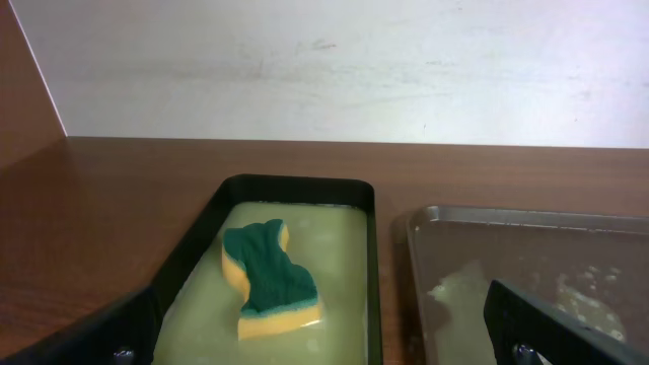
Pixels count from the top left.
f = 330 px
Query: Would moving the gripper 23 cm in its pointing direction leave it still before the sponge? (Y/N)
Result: N
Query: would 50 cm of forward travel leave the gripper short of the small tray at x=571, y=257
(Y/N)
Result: N
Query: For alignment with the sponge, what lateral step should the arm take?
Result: Left: 4.2 cm
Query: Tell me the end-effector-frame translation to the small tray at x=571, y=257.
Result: Right: 26.3 cm, down: 15.1 cm, forward: 20.8 cm
